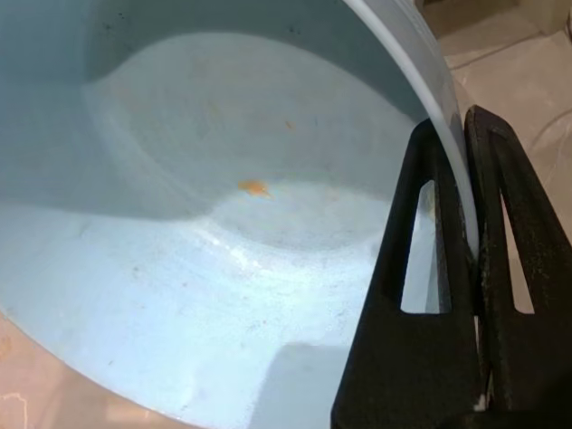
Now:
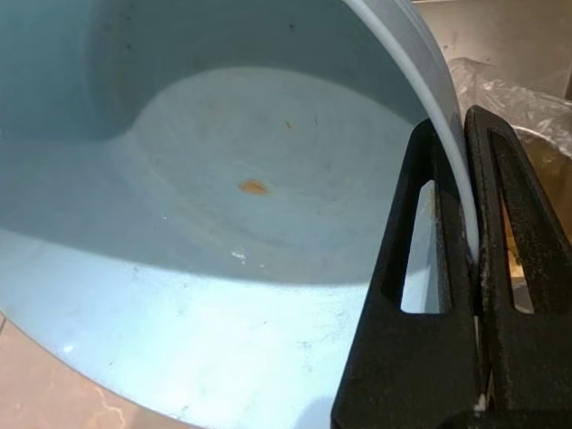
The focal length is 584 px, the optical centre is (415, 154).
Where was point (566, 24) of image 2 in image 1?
out of view
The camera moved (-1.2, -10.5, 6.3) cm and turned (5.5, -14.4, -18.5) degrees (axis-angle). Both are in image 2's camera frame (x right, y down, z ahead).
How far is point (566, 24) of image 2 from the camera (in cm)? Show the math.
Same point in image 1: out of view, so can't triangulate
Depth by eye ≈ 119.4 cm
